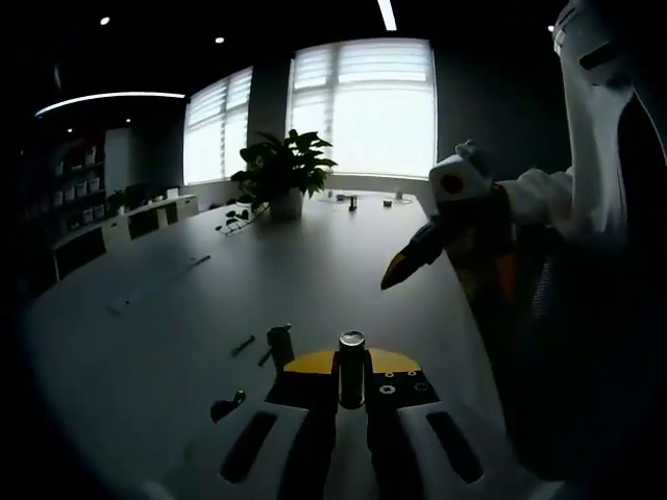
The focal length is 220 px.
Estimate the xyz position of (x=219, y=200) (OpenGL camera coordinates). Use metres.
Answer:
(-2.009, 0.838, -2.959)

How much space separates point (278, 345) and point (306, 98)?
9.356 ft

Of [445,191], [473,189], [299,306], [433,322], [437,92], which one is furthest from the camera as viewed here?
[437,92]

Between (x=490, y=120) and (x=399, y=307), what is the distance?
98.83 inches

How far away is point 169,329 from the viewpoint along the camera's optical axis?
0.225m

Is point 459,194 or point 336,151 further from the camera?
point 336,151

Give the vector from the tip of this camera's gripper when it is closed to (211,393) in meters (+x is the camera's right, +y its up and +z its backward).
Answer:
(-0.140, -0.080, -0.040)

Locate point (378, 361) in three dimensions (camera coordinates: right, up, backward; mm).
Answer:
(15, -52, -97)

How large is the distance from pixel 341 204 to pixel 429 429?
3.883 ft

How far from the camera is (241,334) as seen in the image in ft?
0.801

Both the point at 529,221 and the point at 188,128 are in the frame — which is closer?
the point at 529,221

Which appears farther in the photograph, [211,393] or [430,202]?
[430,202]

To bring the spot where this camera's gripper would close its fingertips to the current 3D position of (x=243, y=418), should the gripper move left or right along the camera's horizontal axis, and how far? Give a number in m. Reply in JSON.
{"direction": "left", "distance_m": 0.037}

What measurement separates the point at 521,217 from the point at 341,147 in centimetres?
240.6

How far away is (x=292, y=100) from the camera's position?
2.213m

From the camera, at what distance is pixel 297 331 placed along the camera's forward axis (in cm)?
26.1

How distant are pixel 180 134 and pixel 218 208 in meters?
3.443

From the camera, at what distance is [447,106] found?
179.2 centimetres

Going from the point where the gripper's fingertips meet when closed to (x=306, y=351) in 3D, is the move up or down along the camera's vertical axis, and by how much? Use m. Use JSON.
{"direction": "down", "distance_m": 0.053}

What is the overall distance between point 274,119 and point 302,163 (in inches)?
84.86

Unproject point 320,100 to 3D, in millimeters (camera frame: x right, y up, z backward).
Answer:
(-326, 1827, -2150)

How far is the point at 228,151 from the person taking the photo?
8.852 feet

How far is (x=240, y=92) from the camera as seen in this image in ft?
7.611

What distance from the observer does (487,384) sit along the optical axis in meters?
0.170

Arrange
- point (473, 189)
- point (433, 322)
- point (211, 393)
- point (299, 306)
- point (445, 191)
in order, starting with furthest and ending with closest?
point (299, 306), point (433, 322), point (445, 191), point (473, 189), point (211, 393)

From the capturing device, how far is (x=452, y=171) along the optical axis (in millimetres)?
215

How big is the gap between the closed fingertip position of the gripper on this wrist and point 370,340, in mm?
147
